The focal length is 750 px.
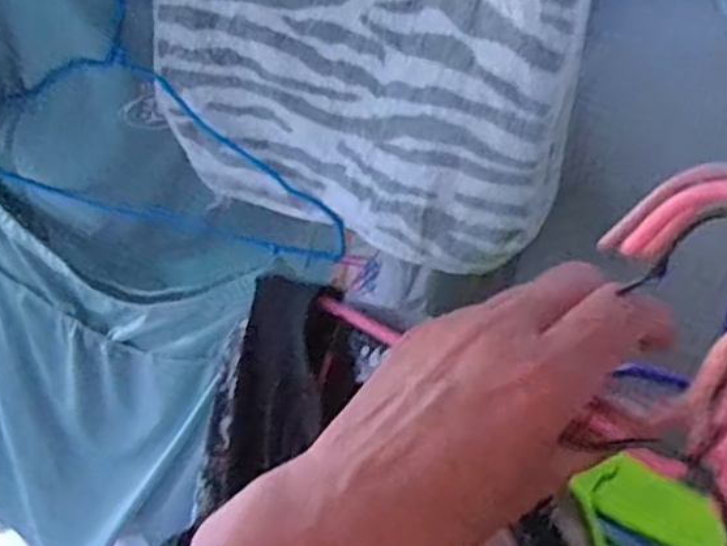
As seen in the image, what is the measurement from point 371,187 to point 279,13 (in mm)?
133

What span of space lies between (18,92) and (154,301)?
199 millimetres

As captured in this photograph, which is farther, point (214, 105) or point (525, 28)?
point (214, 105)

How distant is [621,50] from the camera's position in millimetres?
393

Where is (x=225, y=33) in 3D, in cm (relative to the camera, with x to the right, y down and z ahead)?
(-9.7, -16.7, 51.1)

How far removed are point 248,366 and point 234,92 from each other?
220 millimetres

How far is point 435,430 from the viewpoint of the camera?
25.8 cm

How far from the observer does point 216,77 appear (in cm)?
52.8

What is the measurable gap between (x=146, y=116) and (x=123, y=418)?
281 mm

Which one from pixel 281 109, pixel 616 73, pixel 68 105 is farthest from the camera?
pixel 68 105

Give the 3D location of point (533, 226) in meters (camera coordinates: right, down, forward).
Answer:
(0.091, -0.026, 0.426)

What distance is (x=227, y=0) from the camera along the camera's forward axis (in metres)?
0.501

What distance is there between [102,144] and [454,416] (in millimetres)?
449

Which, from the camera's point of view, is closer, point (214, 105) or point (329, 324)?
point (329, 324)

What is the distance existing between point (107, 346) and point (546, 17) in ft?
1.487

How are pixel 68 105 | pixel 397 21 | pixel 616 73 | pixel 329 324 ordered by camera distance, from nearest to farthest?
pixel 329 324 < pixel 616 73 < pixel 397 21 < pixel 68 105

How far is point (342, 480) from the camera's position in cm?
26.9

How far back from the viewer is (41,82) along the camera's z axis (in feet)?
1.851

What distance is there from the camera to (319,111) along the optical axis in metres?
0.499

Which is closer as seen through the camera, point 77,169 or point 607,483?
point 607,483

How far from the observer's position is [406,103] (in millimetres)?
438

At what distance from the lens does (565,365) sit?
0.257 m

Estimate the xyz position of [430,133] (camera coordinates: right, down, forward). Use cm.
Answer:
(3.6, -7.8, 42.4)
